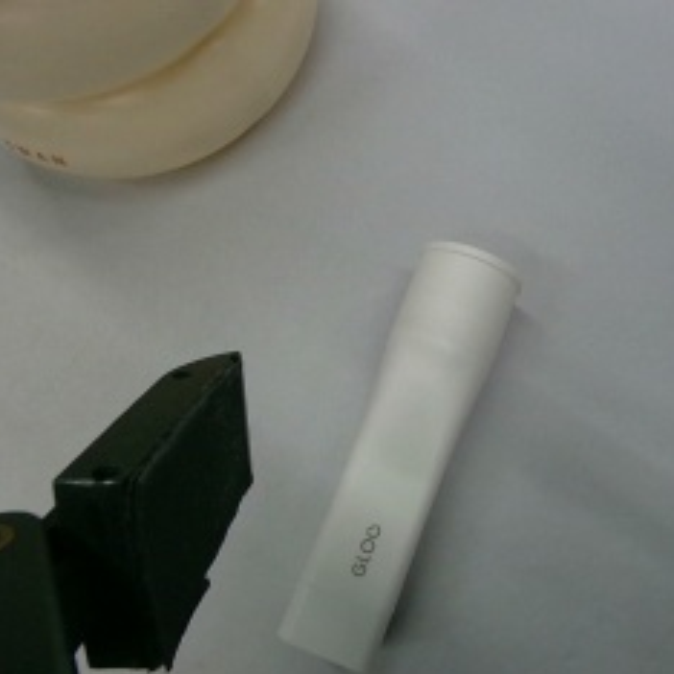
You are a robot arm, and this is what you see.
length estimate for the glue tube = 10 cm.
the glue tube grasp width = 2 cm.
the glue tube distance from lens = 14 cm.
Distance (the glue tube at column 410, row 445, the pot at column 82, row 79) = 11 cm.
